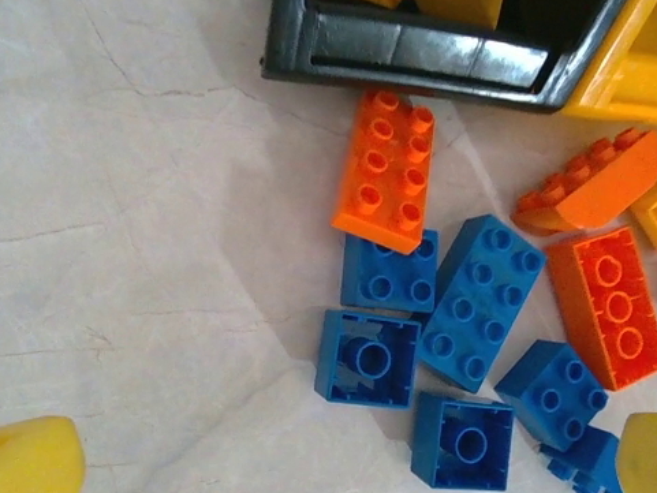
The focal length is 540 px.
Looking through the camera, the loose legos at pixel (480,302) is about 8.2 inches away.
Compared with the jaws, the loose legos at pixel (480,302) is off to the right.
